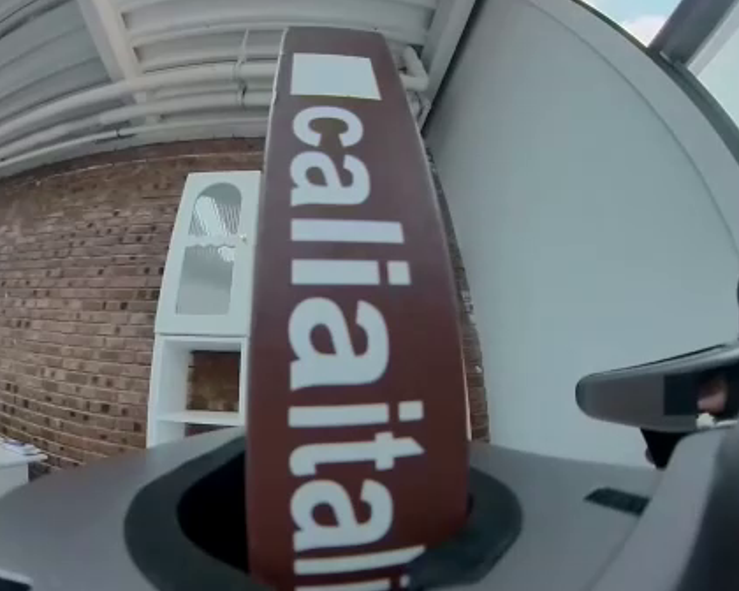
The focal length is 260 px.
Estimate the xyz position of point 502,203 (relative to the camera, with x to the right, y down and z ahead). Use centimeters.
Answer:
(62.6, -41.9, 117.3)

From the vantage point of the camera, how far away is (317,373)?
5.6 cm

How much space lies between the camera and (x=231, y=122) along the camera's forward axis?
126.6cm

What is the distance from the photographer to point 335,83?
0.280 ft

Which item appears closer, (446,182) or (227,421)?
(227,421)

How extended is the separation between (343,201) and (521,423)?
1.33 meters

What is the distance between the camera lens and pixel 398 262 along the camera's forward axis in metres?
0.07

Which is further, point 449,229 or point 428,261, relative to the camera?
point 449,229

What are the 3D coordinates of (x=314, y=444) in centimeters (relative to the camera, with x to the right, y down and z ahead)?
(-1.1, 3.2, 5.2)

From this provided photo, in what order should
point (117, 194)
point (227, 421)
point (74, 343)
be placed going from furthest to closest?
point (117, 194) → point (74, 343) → point (227, 421)

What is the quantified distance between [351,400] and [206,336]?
2.619ft

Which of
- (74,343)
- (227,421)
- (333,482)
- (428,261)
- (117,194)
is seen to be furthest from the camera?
(117,194)

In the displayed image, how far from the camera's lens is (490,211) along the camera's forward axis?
49.40 inches

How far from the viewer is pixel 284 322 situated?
0.06 metres

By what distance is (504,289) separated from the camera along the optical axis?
3.939ft

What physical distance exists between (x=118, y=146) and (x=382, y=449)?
7.237 ft

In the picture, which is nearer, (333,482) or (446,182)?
(333,482)

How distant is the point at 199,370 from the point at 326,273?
113.3cm

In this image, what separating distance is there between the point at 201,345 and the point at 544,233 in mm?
1336

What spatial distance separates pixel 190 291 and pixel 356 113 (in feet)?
2.78

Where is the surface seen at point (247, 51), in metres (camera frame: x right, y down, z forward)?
(-0.584, -1.310, 0.998)

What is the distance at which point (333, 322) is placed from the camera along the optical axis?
60mm

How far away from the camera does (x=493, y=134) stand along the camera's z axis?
3.765ft
